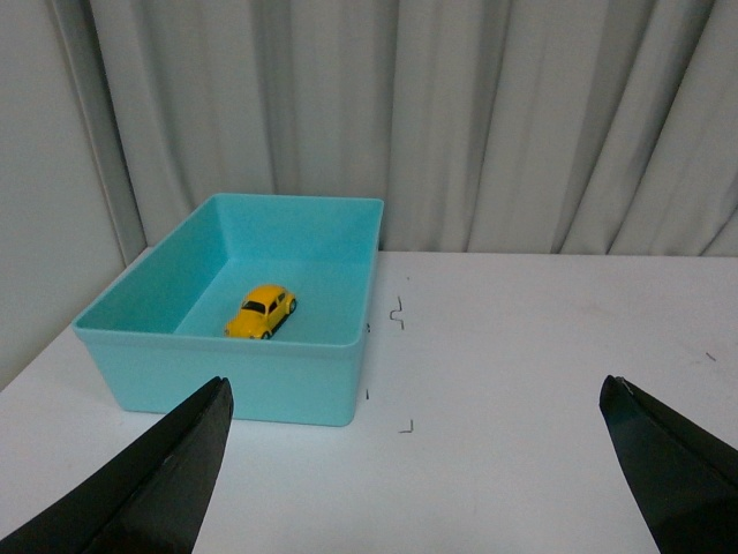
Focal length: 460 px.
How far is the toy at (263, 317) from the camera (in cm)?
51.5
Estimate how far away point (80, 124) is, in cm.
54.4
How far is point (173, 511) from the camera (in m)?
0.08
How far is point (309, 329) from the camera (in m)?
0.53
